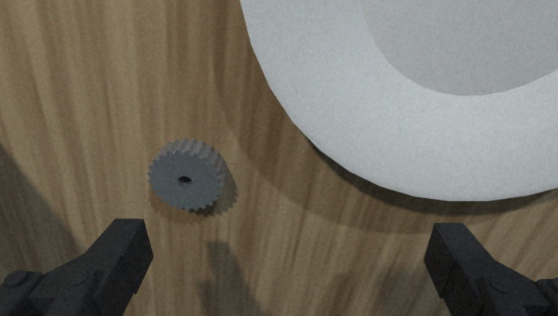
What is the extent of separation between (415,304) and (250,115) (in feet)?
0.471

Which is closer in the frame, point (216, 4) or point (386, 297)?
point (216, 4)

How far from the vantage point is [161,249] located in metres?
0.170

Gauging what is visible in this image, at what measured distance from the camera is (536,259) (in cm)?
16.4

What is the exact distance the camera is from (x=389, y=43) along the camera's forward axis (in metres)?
0.109

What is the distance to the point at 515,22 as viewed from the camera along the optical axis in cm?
10.4

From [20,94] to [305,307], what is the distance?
0.558ft

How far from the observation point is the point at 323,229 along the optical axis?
0.522ft

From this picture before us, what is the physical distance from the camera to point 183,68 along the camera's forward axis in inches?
4.76

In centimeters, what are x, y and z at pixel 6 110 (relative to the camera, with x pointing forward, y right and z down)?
(13.3, -10.7, -1.9)

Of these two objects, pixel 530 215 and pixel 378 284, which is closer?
pixel 530 215

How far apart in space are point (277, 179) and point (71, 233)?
10.7 cm

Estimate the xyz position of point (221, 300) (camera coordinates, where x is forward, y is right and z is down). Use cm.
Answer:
(19.0, -3.2, 8.1)

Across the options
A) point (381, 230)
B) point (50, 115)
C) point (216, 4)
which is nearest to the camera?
point (216, 4)

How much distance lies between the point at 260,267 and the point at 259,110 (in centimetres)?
8.9

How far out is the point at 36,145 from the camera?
14.0 centimetres

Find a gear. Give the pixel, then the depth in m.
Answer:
(191, 166), 0.130 m

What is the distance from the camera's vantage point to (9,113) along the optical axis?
133mm
